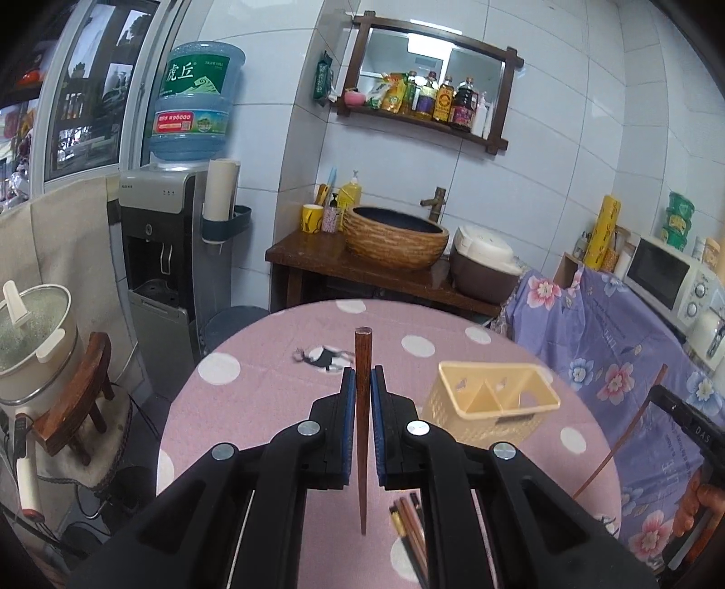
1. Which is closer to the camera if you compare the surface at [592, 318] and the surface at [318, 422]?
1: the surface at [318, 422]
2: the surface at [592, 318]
1
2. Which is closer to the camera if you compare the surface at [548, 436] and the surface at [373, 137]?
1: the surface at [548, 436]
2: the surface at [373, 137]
1
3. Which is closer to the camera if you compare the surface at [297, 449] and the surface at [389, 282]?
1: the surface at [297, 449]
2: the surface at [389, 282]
1
